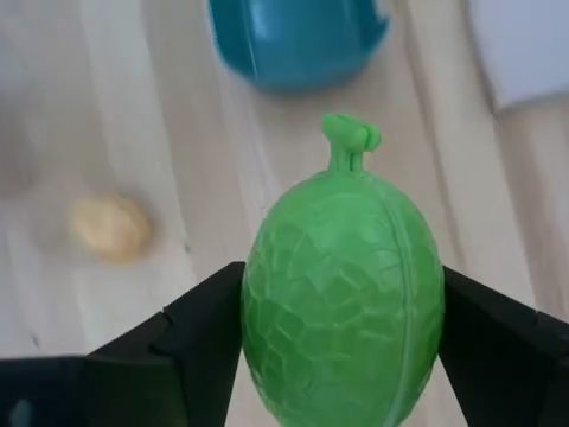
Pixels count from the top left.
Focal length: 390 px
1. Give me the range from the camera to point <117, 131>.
29.6cm
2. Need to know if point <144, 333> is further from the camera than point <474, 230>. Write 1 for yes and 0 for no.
0
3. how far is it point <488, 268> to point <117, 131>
28.7cm
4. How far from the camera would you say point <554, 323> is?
6.7cm
